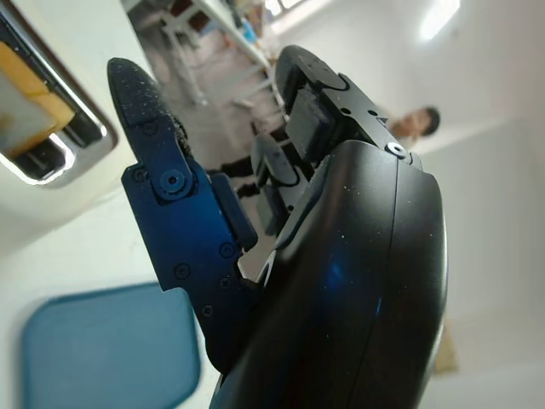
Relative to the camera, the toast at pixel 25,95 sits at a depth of 14.0cm.
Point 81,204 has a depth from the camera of 15.6cm.
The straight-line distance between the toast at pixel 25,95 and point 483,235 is 377.9cm.
